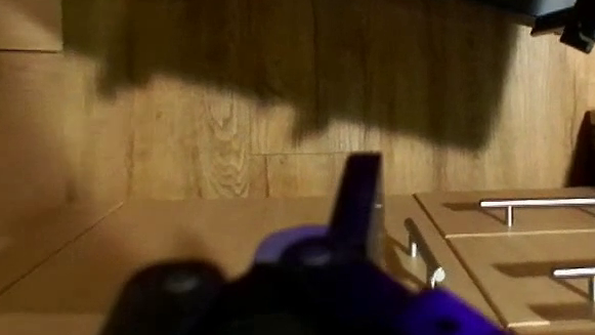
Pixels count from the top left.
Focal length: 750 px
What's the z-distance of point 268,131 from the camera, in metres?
~1.28 m

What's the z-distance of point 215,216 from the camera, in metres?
~1.09 m

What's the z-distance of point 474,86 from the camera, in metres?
~1.26 m

